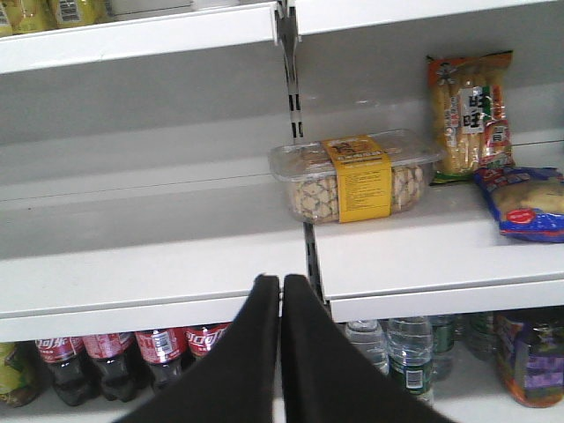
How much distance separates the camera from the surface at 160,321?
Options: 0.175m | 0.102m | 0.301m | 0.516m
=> 0.516m
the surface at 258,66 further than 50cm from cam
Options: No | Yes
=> Yes
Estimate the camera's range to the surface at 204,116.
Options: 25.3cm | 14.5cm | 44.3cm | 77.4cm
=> 77.4cm
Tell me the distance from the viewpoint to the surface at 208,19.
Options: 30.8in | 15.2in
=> 15.2in
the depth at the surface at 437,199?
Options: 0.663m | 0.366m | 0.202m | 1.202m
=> 0.663m
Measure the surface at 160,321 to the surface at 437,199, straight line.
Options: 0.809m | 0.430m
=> 0.430m
